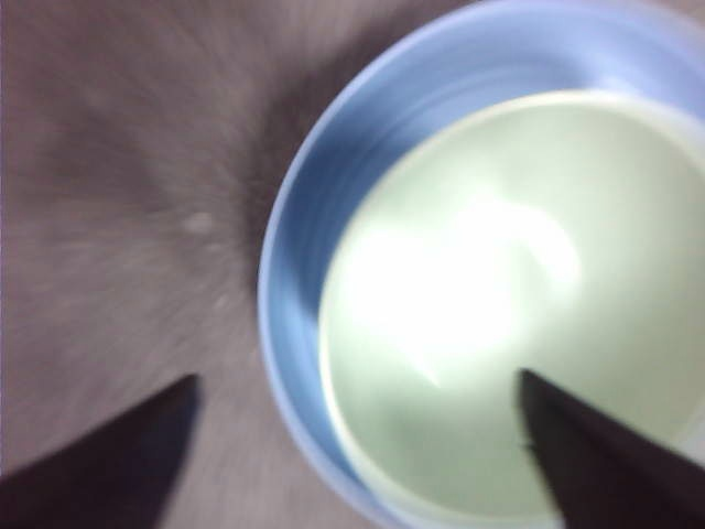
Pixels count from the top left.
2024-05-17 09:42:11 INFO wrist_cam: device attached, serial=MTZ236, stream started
Operator: hey which is further back, the surface at (681, 461) or the surface at (543, 271)
Robot: Probably the surface at (543, 271).
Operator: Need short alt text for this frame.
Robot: Blurry close-up of nested bowls below a gripper
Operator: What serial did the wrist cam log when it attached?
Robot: MTZ236
Operator: Compute the depth of the spot @ (518, 310) in camera coordinates. Report lengths in millimetres. A rough figure will do.
Robot: Roughly 200 mm from the viewpoint.
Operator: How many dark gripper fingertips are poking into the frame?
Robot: Two
Operator: I need to know: is the surface at (494, 18) nearer the camera than the surface at (282, 446) is? Reply YES or NO.
Robot: YES
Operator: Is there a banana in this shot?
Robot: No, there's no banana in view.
Operator: quick check: the surface at (141, 81) or the surface at (325, 484) closer to cam?
Robot: The surface at (141, 81).
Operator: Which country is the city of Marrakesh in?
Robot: Marrakesh is in Morocco.
